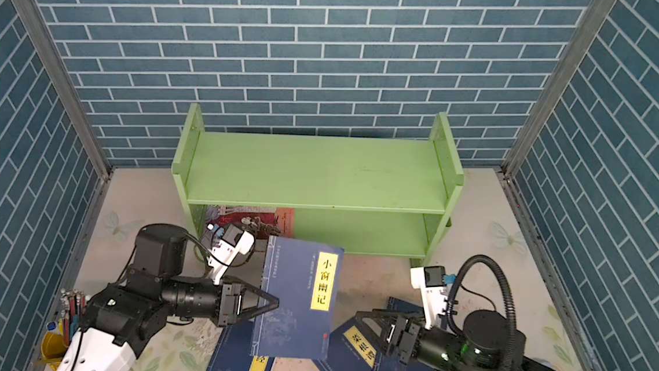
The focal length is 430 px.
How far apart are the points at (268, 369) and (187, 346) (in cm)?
18.6
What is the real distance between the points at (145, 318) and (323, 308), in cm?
28.8
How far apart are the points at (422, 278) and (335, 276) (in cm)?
13.7
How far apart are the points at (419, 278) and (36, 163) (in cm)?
86.0
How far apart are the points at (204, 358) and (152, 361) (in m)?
0.106
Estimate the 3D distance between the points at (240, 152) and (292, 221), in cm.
19.4
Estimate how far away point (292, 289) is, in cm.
68.8
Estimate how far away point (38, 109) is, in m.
0.971
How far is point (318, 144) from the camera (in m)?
0.908
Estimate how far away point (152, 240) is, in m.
0.553
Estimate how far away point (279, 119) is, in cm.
115.4
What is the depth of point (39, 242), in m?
0.974
